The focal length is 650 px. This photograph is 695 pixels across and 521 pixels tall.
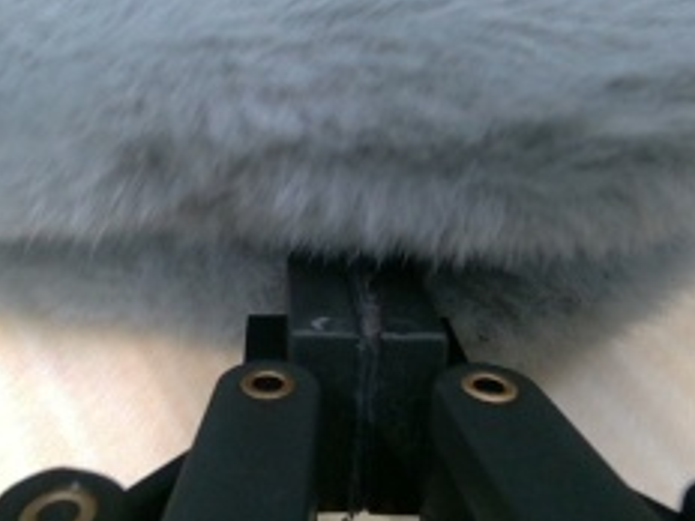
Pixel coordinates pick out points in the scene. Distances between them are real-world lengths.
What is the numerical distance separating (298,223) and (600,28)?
0.132ft

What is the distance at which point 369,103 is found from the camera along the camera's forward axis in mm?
72

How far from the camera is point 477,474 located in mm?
60

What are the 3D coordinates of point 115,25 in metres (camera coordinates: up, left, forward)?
(0.027, 0.026, 0.071)

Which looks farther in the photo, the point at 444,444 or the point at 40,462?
the point at 40,462

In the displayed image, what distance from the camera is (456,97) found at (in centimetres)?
7.1

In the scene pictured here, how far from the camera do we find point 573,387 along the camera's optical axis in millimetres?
115

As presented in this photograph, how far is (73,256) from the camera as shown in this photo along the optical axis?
0.100 meters

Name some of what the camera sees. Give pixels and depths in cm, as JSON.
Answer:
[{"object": "mitten", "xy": [271, 64], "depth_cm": 7.0}]

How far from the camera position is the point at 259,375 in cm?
7.1

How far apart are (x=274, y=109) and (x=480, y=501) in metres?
0.045

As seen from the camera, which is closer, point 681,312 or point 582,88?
point 582,88

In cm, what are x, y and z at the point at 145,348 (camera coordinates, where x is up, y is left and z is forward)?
(-1.5, 3.4, 10.6)

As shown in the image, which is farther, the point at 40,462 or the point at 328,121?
the point at 40,462

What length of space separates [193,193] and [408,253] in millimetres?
29

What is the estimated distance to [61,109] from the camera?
7.3 centimetres

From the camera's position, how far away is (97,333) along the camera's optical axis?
0.106 metres

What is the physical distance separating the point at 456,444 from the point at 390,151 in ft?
0.107
